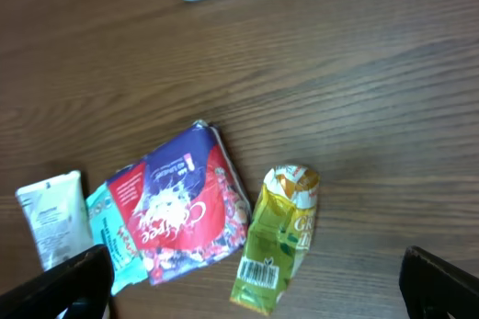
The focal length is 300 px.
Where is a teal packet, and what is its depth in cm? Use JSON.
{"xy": [111, 235], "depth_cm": 33.3}
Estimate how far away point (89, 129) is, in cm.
38.5
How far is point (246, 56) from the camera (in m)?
0.319
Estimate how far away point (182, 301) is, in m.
0.347
